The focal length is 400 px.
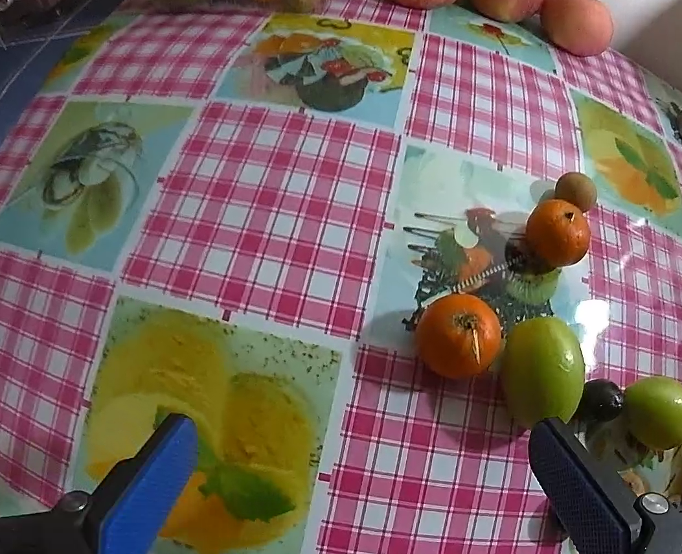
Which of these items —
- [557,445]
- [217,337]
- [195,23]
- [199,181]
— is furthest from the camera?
[195,23]

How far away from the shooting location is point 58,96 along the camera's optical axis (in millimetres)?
225

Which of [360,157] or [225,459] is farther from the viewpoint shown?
[360,157]

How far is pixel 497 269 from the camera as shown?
0.196m

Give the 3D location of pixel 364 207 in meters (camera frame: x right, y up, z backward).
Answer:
(0.012, 0.036, -0.203)

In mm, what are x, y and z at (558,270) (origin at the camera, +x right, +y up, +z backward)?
(121, 5, -198)

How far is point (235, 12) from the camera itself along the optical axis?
266 millimetres

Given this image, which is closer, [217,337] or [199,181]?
[217,337]

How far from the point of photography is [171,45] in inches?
9.58

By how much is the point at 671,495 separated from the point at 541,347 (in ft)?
0.514

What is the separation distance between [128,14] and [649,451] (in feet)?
1.701

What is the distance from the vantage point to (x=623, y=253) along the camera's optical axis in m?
0.208

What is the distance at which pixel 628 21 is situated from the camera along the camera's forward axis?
0.277 meters

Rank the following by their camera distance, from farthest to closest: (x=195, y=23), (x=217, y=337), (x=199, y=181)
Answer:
(x=195, y=23), (x=199, y=181), (x=217, y=337)

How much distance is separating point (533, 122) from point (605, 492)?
0.244 m

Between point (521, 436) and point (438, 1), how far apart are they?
329mm

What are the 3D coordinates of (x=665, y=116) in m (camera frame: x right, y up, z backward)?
(0.326, 0.171, -0.280)

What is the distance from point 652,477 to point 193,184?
312 mm

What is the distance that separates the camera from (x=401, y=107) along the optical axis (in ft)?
0.755

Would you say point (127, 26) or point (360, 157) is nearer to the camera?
point (360, 157)

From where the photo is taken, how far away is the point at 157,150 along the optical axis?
0.208 meters

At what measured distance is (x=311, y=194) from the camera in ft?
0.667

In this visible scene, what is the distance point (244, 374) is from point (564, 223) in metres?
0.170
